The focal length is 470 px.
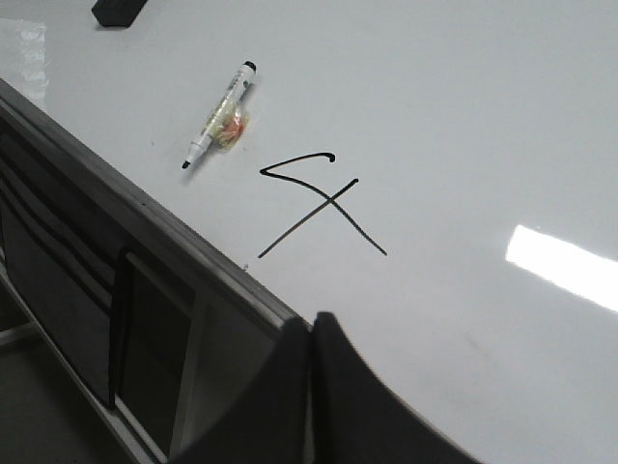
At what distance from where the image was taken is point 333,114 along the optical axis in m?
0.45

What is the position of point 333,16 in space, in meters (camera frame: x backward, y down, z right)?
(-0.509, -0.219, 0.022)

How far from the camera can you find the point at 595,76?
0.38 meters

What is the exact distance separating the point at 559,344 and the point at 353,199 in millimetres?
181

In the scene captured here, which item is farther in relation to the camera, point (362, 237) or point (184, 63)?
point (184, 63)

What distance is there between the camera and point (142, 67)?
1.855 feet

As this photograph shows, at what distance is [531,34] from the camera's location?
1.367 feet

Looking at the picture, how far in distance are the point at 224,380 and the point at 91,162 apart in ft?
0.88

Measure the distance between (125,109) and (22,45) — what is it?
266 mm

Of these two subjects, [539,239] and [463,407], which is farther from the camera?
[539,239]

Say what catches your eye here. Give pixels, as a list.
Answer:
- dark eraser [121,11]

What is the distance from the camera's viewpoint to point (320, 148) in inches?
16.98

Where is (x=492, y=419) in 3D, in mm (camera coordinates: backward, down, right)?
(-290, 120, 109)

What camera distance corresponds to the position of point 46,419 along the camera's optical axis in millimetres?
1136

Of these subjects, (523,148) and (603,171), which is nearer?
(603,171)

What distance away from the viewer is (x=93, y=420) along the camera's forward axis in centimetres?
111.2

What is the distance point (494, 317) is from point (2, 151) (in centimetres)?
79.2

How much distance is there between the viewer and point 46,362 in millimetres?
1224
